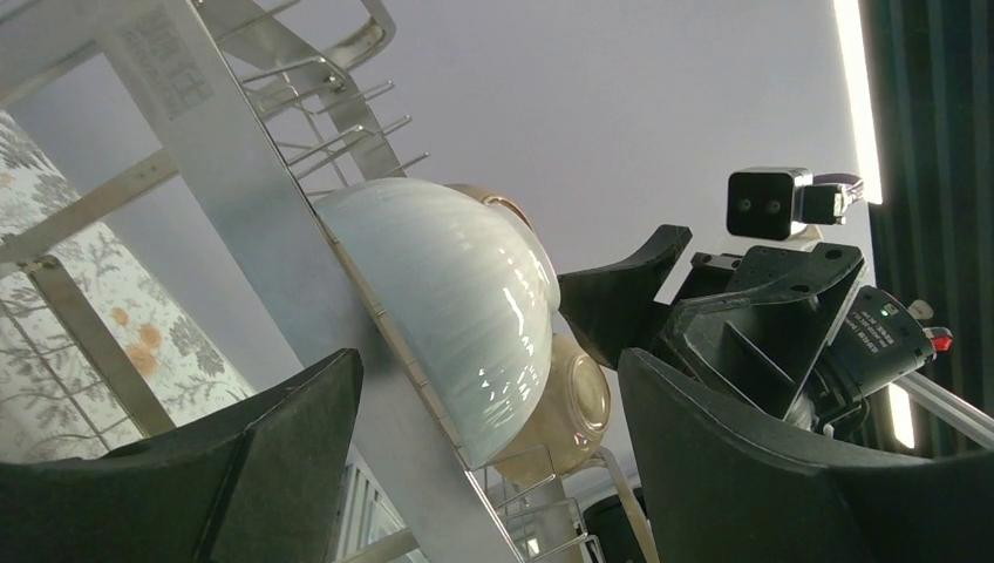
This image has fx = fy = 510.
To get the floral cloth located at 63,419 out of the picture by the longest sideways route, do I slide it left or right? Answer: right
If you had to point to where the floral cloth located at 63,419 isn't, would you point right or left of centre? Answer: right
